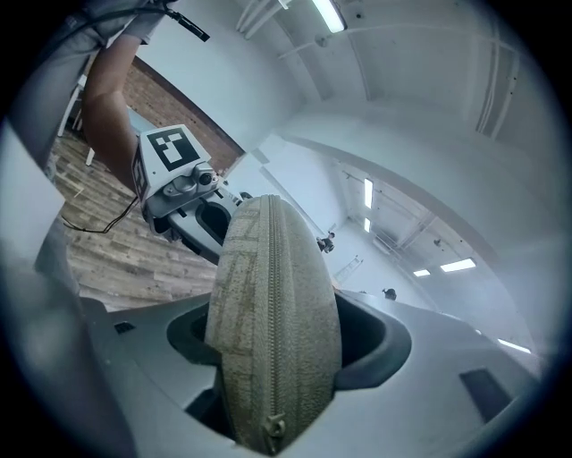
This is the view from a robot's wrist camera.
Query: Tell which is farther away: point (309, 172) or point (222, 156).
Result: point (309, 172)
Query: Straight-line distance, point (296, 139) to point (222, 156)?
Result: It comes to 1.69 metres.
Query: Which one is closer to the lens, point (355, 180) or point (184, 112), in this image?
Result: Point (184, 112), I think.
